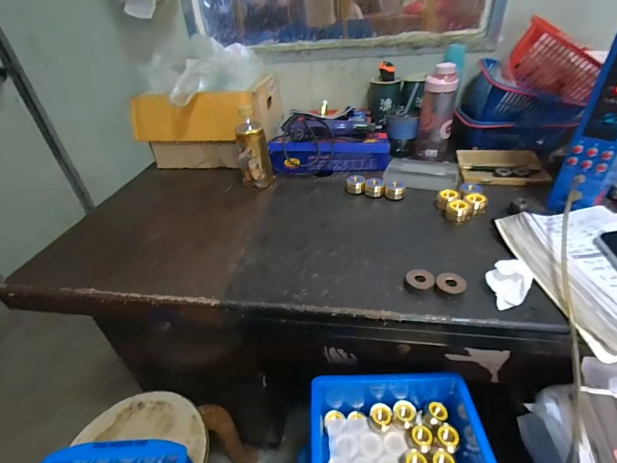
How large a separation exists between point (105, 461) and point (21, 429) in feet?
3.093

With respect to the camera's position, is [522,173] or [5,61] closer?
[522,173]

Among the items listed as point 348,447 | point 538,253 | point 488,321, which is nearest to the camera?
point 488,321

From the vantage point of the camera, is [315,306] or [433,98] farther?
[433,98]

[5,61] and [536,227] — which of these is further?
[5,61]

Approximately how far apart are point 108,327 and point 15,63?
0.892 m

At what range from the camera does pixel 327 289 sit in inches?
19.61

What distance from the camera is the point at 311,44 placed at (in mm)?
872

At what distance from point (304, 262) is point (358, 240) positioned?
0.345ft

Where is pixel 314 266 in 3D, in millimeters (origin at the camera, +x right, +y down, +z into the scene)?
(9, 57, 538)

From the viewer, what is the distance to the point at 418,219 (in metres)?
0.632

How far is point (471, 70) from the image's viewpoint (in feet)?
2.734

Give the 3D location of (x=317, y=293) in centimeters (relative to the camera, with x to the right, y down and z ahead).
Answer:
(1.3, 9.2, 49.4)

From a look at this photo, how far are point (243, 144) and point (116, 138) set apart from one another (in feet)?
2.654

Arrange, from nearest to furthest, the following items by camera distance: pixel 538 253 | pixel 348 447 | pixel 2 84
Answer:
pixel 538 253
pixel 348 447
pixel 2 84

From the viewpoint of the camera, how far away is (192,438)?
25.23 inches

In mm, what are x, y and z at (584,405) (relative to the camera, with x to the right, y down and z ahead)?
(371, 233, 444)

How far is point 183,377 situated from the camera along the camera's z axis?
82.6cm

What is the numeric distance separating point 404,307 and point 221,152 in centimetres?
59.3

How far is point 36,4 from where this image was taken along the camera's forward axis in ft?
3.053

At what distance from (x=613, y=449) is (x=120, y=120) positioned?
1521mm

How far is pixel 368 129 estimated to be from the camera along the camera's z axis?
78.7 centimetres

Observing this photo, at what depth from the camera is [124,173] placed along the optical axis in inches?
50.95
